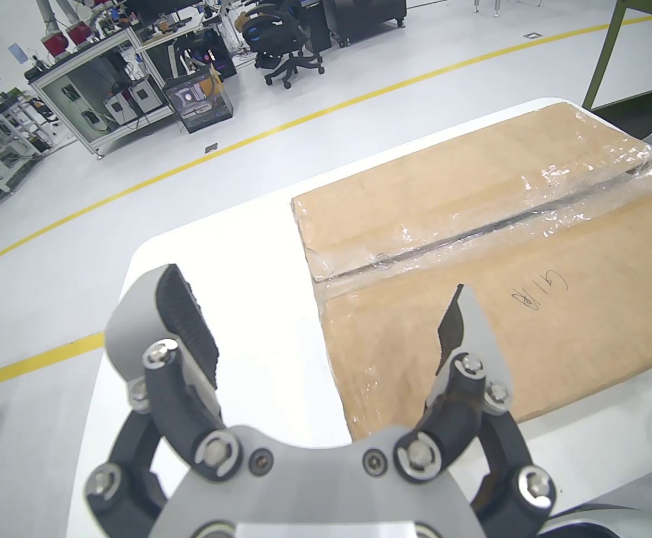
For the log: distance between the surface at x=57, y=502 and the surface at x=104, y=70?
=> 366 centimeters
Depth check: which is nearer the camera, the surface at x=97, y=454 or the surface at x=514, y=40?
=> the surface at x=97, y=454
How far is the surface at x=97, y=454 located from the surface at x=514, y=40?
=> 345 centimeters
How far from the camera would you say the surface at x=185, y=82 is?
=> 226 centimeters
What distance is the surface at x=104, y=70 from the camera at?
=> 258 centimeters
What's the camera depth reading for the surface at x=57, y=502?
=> 86 centimeters
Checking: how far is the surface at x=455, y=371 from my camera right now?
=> 8 centimeters
